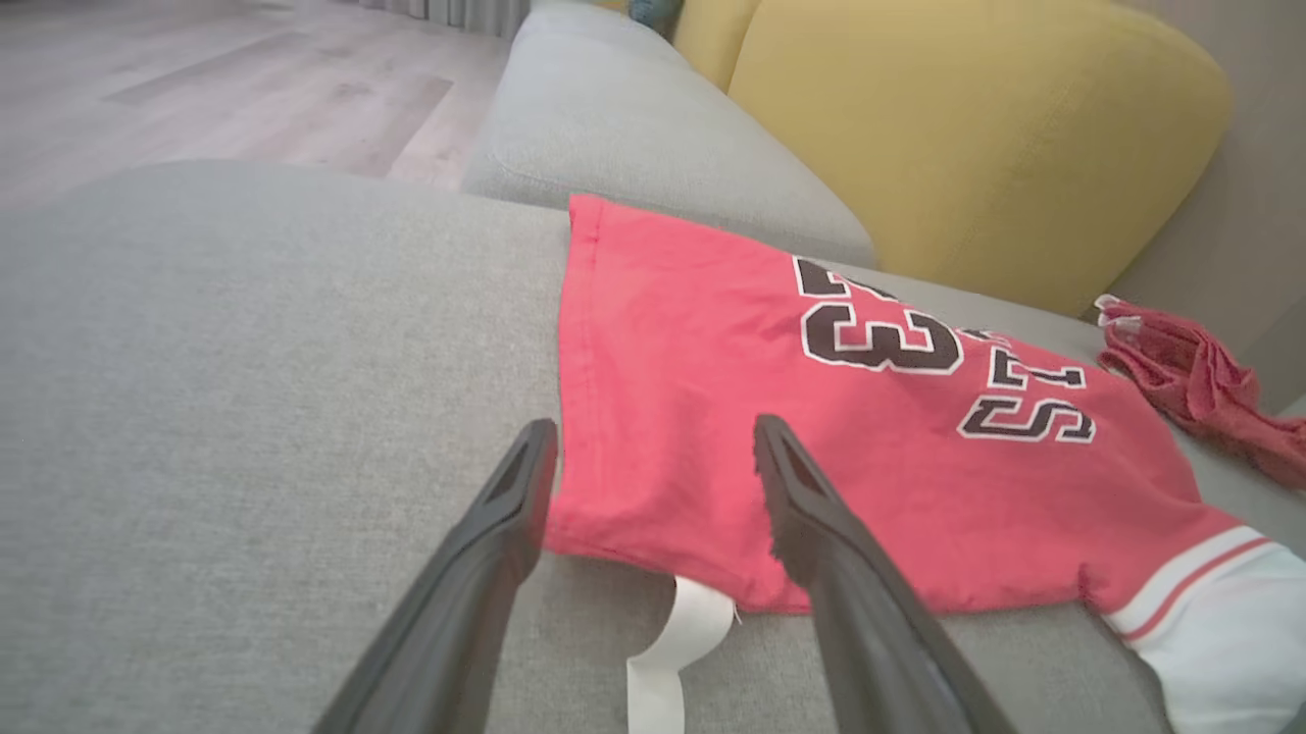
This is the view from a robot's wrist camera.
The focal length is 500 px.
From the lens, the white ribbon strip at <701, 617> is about 15.3 cm away.
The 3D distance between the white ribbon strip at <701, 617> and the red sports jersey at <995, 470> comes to 18.8 cm.
